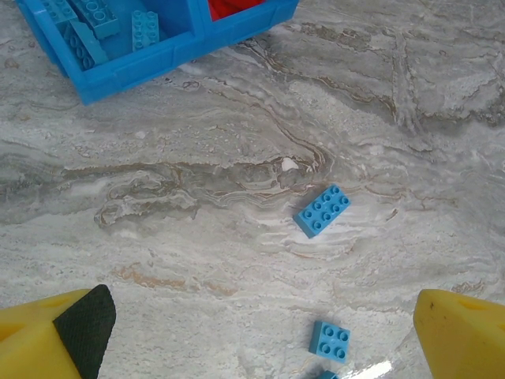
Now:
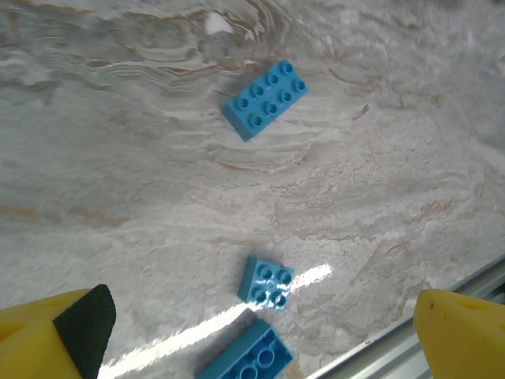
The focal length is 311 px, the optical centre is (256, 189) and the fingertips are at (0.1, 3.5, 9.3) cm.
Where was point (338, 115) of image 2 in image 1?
[374, 218]
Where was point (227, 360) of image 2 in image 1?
out of view
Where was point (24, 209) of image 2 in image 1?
[178, 282]
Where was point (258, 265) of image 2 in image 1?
[323, 326]
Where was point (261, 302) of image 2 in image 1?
[327, 354]
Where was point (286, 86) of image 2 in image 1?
[335, 202]
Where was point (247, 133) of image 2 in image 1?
[311, 233]
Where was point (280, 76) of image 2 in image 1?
[331, 196]
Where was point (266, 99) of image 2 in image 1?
[323, 211]
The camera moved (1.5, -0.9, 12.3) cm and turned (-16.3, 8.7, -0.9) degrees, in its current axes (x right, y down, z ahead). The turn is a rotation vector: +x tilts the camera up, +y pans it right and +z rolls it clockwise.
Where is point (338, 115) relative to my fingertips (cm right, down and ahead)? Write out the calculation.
Same point in image 1: (374, 218)
Lens distortion: small
With the camera's turn undone = (374, 218) rotated by (16.3, -8.7, 0.9) degrees = (324, 131)
Disparity in y = 131 - 115 = 16 px
Pixels from centre = 131 - 189 = -58 px
Depth = (focal length * move down - pixels from centre * move ahead) / disparity = (311 * (-0.9) - (-58) * 12.3) / 16 = (-279.9 - (-713.4)) / 16 = 433.5 / 16 = 27.1 cm
Right of the camera = (x - centre x) * depth / focal length = (338 - 256) * 27.1 / 311 = 7.1 cm
Down from the camera = (y - centre y) * depth / focal length = (115 - 189) * 27.1 / 311 = -6.4 cm
Offset = (right, down, depth) - fingertips = (7.1, -6.4, 27.1) - (0.1, 3.5, 9.3) = (7.0, -9.9, 17.8) cm
Between the fingers? no
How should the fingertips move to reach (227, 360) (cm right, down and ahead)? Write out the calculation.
Same point in image 1: out of view, so can't triangulate
Estimated depth ≈ 21.3 cm
Right of the camera = (x - centre x) * depth / focal length = (227 - 256) * 21.3 / 311 = -2.0 cm
Down from the camera = (y - centre y) * depth / focal length = (360 - 189) * 21.3 / 311 = 11.7 cm
Offset = (right, down, depth) - fingertips = (-2.0, 11.7, 21.3) - (0.1, 3.5, 9.3) = (-2.1, 8.2, 12.0) cm
Between the fingers? no
